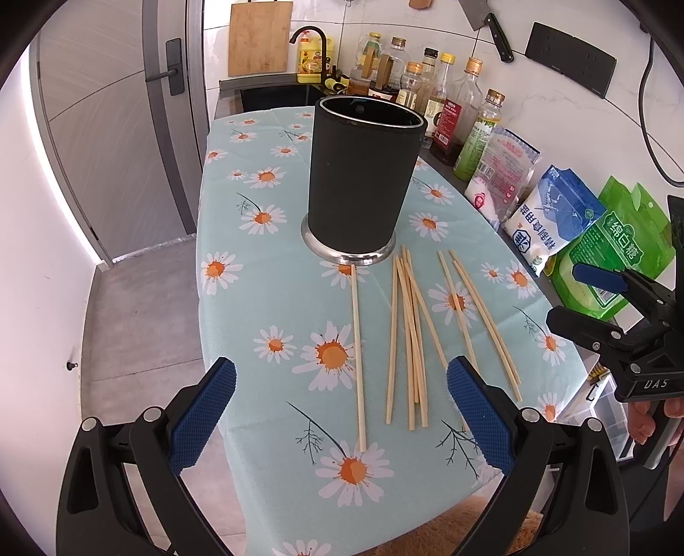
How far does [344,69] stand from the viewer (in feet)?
2.758

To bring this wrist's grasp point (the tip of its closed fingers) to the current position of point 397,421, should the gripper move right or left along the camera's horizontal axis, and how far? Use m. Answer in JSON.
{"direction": "right", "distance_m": 0.046}

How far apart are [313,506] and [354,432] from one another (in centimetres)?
7.4

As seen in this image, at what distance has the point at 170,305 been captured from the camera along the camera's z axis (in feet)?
3.825

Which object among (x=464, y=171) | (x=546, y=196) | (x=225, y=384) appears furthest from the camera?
(x=464, y=171)

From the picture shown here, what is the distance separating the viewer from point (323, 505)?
0.502 ft

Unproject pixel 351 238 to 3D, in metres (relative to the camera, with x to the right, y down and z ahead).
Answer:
(0.008, -0.050, 0.275)

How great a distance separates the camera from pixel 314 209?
27.3 centimetres

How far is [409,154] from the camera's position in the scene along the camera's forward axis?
206mm

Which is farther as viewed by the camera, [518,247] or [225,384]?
[518,247]

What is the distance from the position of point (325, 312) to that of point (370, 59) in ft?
2.216

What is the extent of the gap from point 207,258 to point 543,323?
43.8cm

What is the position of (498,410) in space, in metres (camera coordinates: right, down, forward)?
(0.051, 0.041, 0.069)

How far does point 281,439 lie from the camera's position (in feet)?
0.599

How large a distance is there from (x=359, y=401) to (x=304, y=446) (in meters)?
0.061

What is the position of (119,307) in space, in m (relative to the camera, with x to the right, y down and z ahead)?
(-1.279, 0.119, 1.102)

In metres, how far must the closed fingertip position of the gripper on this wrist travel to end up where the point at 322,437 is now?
0.105

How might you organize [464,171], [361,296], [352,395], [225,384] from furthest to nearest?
[464,171] > [361,296] > [352,395] > [225,384]

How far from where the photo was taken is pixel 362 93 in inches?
23.26

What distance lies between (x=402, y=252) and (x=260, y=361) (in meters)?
0.205

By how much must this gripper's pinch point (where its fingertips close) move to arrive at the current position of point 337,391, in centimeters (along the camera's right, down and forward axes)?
(-0.5, 5.4, 8.2)

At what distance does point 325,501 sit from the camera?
0.155m

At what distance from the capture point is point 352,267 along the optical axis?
0.294 metres

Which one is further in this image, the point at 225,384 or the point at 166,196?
the point at 166,196

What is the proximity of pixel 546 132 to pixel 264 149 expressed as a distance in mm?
527

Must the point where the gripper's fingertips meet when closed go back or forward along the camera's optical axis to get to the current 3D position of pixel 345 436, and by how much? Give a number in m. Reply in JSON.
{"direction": "forward", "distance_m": 0.060}

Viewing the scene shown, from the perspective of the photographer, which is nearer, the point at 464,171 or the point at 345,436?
the point at 345,436
